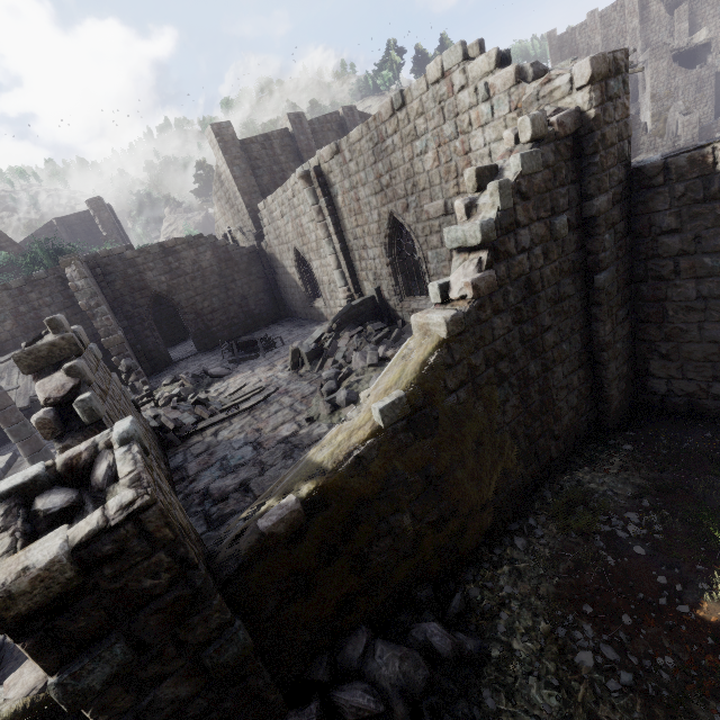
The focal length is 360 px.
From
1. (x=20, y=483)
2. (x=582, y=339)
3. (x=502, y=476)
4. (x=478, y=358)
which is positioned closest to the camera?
(x=20, y=483)

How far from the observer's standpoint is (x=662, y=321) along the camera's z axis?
7.93 m

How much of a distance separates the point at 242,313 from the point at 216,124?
10830mm

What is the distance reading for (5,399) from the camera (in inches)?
406

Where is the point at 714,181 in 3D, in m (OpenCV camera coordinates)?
(6.36, -3.20, 6.45)

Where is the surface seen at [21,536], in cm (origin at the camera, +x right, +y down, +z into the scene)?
(-312, 162, 332)

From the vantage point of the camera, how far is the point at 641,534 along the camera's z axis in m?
6.16

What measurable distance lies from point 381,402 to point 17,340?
21.1 metres

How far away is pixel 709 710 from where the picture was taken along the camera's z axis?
13.5 feet

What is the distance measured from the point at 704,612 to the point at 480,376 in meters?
4.32

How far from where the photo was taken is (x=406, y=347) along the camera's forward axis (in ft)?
20.1

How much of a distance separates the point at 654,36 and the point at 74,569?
76796 millimetres

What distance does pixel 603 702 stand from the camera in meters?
4.42

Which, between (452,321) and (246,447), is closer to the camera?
(452,321)

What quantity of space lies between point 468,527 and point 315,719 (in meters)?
3.45

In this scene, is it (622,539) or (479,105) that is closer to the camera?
(622,539)

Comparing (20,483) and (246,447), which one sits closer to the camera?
(20,483)

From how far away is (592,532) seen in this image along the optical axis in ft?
21.1

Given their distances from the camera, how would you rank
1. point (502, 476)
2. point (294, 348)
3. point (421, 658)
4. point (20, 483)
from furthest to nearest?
point (294, 348) → point (502, 476) → point (421, 658) → point (20, 483)

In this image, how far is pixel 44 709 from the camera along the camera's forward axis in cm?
335

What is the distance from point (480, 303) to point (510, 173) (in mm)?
2276

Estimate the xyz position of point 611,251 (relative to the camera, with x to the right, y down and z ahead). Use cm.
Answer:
(507, -219, 726)

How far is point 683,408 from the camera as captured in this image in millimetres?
8453
